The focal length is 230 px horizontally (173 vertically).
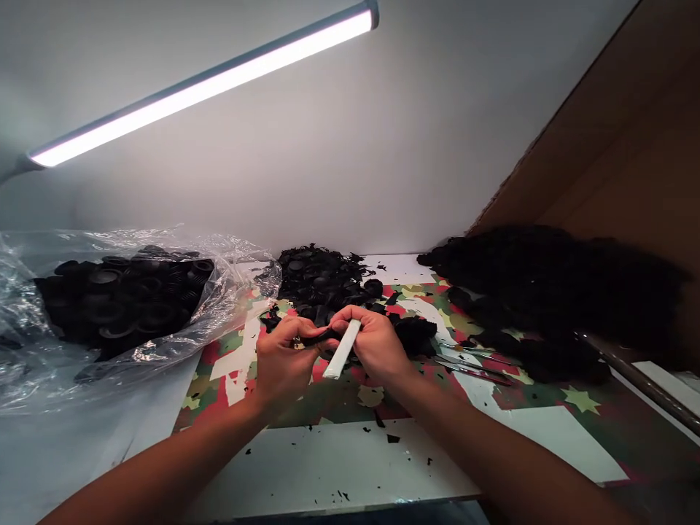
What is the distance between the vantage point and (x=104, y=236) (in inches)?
12.19

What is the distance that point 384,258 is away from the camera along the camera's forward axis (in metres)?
0.60

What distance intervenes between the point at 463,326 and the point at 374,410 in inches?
9.33

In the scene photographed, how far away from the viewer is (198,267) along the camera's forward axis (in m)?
0.38

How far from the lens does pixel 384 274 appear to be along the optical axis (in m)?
0.55

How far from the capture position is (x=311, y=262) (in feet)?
1.63

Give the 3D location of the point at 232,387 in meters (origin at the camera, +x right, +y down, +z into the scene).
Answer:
(-0.168, 0.237, 0.310)

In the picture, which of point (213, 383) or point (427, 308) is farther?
point (427, 308)

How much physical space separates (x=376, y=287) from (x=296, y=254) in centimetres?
20.2

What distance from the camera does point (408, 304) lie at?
1.564ft

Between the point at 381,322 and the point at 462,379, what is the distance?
19.9cm

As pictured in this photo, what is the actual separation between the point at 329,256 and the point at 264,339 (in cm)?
31.5

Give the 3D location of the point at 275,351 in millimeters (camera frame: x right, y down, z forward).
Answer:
(-81, 127, 240)

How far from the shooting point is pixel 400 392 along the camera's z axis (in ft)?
0.82

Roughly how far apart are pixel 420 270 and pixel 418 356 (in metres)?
0.27

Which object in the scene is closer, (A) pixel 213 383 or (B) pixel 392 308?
(A) pixel 213 383

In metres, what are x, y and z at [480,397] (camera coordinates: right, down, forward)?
(0.175, 0.244, 0.345)

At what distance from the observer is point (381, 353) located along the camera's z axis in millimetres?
255

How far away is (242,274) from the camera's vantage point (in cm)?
42.3

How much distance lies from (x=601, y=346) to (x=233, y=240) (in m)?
0.67
